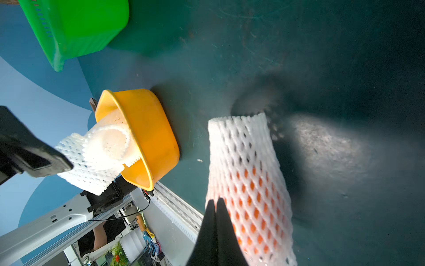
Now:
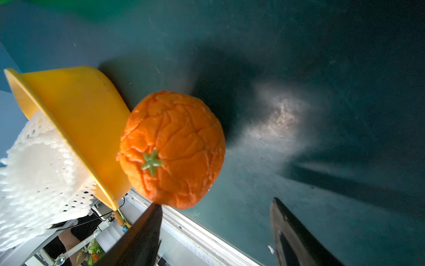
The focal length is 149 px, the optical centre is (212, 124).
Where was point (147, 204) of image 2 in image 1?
[169, 204]
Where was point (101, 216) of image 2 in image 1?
[128, 217]
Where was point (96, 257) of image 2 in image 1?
[118, 259]
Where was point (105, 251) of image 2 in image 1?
[126, 254]
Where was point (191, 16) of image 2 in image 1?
[211, 62]
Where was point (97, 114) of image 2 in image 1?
[148, 119]
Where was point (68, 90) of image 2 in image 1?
[134, 103]
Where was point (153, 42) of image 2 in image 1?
[188, 74]
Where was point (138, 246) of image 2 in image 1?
on the gripper
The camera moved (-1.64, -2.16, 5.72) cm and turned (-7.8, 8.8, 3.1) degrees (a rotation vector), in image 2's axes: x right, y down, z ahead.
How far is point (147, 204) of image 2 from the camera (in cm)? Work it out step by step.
In image 1: (169, 204)
Lens distortion: small, but non-square pixels can throw off triangulation
Depth ≈ 35.7 cm
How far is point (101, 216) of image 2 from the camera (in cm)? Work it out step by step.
In image 1: (128, 217)
Lens distortion: small, but non-square pixels can throw off triangulation
Depth ≈ 73.8 cm
